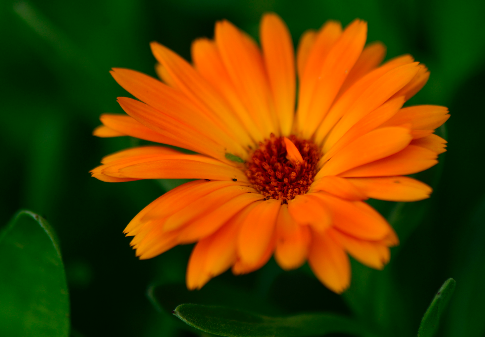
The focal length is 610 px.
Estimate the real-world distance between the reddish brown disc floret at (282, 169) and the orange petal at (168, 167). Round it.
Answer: 3 centimetres
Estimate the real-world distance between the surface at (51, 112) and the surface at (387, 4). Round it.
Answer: 8 centimetres
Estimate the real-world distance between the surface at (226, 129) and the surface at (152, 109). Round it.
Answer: 2 centimetres
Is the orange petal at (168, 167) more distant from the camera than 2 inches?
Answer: Yes
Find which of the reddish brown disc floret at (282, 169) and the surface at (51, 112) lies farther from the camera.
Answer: The surface at (51, 112)
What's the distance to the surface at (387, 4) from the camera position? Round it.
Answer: 13 centimetres
